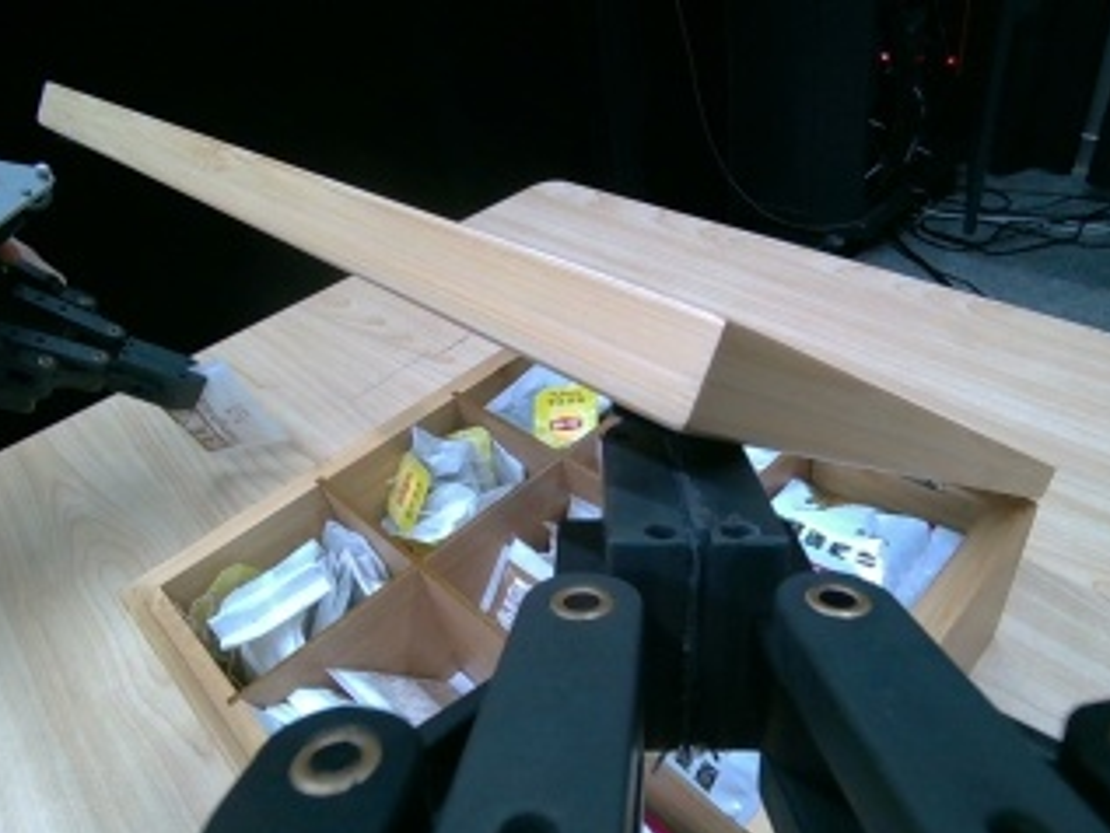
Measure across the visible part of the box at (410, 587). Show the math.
True size ~ 9.9 cm
Edge pixels: (333, 464), (466, 675)
Apparent size = sqrt((466 - 333)**2 + (675 - 464)**2) = 249 px
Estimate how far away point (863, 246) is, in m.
1.89
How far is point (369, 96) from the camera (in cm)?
110.7
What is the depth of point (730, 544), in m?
0.08
